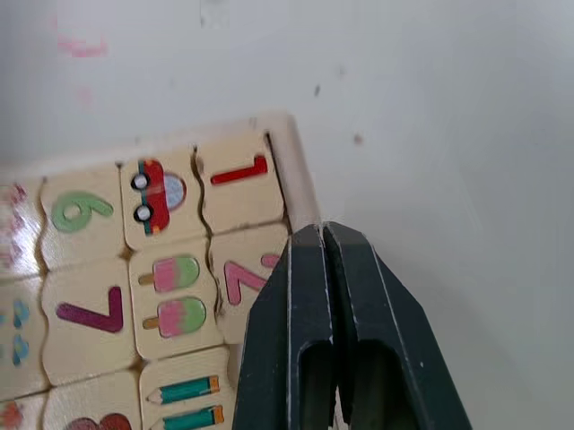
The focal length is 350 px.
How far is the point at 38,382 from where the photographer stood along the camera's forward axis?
0.350 feet

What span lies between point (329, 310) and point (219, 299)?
5.9cm

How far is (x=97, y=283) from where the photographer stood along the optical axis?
0.115 metres

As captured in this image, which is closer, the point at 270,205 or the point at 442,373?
the point at 442,373

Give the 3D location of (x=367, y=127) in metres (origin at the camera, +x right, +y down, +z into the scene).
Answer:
(0.031, -0.033, 0.135)

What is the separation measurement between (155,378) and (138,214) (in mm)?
54

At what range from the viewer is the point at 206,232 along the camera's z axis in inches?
4.74

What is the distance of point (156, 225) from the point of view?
121mm

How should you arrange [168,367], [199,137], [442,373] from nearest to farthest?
[442,373] < [168,367] < [199,137]

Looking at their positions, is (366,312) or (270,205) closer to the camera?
(366,312)

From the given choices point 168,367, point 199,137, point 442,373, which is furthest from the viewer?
point 199,137

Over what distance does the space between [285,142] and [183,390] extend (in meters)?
0.090

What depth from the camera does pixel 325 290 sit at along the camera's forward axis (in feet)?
0.222

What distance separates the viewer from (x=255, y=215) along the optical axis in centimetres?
12.2

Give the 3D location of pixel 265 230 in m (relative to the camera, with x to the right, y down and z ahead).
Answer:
(-0.007, 0.006, 0.120)

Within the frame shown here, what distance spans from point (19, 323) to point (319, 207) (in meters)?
0.106

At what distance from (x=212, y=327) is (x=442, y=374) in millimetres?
74

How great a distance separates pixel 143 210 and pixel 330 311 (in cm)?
8.5

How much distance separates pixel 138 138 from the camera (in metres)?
0.134

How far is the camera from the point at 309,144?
13.3cm

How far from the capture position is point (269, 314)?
65mm

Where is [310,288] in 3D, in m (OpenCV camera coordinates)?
(0.005, 0.015, 0.068)

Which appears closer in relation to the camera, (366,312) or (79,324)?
(366,312)
